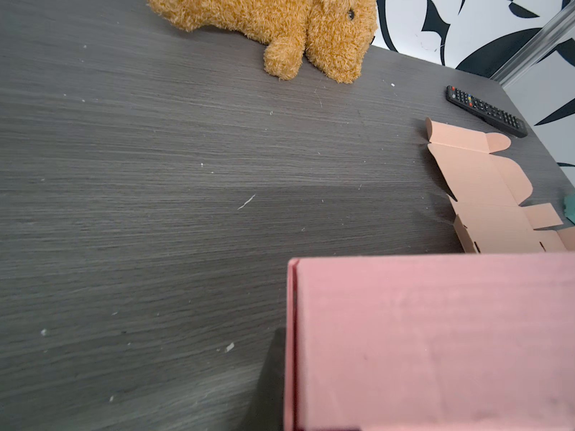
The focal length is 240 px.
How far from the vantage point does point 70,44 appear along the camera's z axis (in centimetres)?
25.0

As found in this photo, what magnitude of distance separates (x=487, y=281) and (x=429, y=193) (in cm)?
29.4

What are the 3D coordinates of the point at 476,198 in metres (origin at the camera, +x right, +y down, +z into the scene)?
(0.282, -0.025, 0.350)

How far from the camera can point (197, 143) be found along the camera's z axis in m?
0.248

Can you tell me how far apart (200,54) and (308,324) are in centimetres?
34.3

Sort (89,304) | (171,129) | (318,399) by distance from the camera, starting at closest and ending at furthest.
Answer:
(318,399), (89,304), (171,129)

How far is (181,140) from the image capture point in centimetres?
24.4

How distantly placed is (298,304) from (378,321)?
21 millimetres

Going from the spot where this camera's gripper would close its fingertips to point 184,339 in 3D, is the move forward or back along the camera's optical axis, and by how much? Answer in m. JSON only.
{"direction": "forward", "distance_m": 0.082}

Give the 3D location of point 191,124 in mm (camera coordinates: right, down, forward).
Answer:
(-101, -91, 255)

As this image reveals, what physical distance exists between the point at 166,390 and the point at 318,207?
188 millimetres

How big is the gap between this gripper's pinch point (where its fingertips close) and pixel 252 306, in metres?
0.111

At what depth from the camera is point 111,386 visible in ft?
0.519

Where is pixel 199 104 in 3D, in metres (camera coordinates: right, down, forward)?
(-0.098, -0.117, 0.270)

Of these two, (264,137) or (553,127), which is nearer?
(264,137)

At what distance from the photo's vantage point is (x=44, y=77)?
0.746ft

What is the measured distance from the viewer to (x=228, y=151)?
255mm

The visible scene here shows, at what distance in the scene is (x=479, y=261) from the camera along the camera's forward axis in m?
0.073

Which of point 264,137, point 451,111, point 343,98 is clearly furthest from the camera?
point 451,111

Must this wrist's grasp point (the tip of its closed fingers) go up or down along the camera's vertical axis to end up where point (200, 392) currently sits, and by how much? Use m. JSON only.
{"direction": "down", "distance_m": 0.064}

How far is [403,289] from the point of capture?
6.9 centimetres

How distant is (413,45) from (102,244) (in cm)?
65.9

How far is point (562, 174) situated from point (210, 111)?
2.274 feet

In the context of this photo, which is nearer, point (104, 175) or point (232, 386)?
point (232, 386)

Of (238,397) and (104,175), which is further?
(104,175)

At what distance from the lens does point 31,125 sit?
0.678ft

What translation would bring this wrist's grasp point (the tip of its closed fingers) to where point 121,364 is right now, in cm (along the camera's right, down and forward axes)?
(-10.9, 4.3, 6.7)
